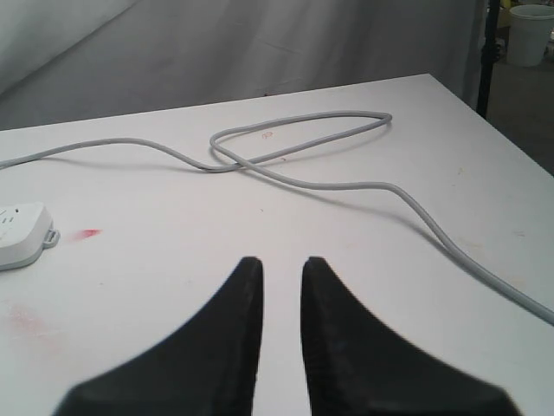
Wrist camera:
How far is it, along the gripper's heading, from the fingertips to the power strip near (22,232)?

Around 25.2 cm

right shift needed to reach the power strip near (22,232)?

No

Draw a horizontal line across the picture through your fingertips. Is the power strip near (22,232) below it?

No

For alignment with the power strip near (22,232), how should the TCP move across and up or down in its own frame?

Left 22.8 cm and down 9.8 cm

